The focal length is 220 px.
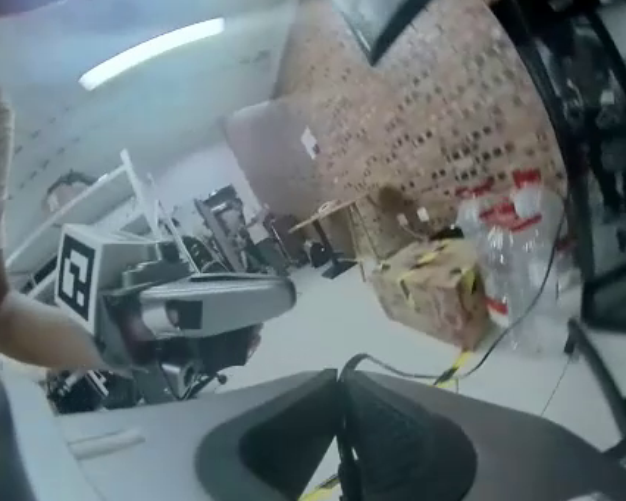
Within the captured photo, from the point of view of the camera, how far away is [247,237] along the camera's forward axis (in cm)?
396.3

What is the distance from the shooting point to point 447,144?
1015mm

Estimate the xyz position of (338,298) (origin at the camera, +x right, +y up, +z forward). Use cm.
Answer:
(21.3, -41.0, 183.4)

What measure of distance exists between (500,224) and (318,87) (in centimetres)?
190.7

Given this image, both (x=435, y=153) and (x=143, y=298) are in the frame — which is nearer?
(x=143, y=298)

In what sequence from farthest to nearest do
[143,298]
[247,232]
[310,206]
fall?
[247,232] > [310,206] > [143,298]

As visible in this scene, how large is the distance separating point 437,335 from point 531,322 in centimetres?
39.2

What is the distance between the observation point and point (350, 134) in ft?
5.624

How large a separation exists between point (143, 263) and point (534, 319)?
901 millimetres

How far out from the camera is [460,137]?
3.028 feet

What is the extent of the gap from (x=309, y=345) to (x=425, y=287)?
880 millimetres

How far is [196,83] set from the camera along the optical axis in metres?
2.141

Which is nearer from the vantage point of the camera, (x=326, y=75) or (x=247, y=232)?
(x=326, y=75)

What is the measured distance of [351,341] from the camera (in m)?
1.161

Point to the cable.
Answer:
(393, 369)

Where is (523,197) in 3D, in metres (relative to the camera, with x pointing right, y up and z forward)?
(0.766, 0.213, 0.599)

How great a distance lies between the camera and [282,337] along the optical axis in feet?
5.446

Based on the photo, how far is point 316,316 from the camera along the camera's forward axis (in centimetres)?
171.2
